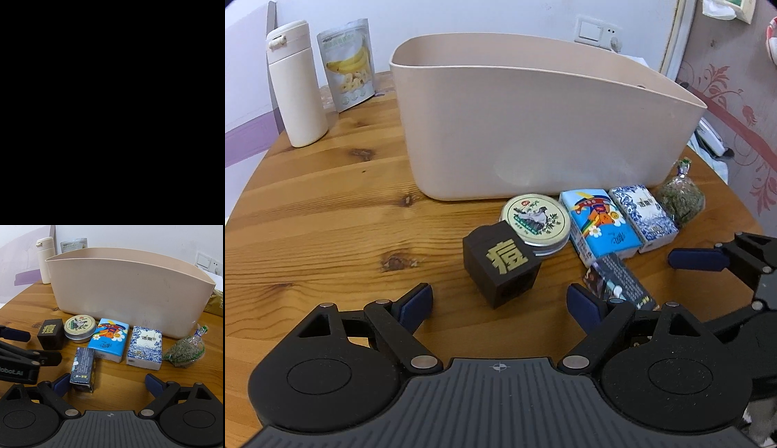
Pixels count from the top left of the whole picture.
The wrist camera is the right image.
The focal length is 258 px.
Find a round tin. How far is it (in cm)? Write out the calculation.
Pixel: (535, 220)
Edges: (514, 197), (565, 245)
Size in pixels = √((565 - 514)² + (245 - 197)²) = 70 px
Real size ≈ 5.3 cm
Depth = focal length × real size / size in pixels = 258 × 5.3 / 70 = 19.5 cm
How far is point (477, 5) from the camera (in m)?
0.443
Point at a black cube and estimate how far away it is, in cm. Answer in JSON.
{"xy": [501, 263], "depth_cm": 14.6}
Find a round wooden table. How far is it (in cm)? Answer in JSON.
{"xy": [328, 224], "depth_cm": 19.1}
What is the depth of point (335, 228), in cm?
18.8
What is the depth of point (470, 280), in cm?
17.1
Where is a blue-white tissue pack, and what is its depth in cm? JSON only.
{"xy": [642, 214], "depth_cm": 20.0}
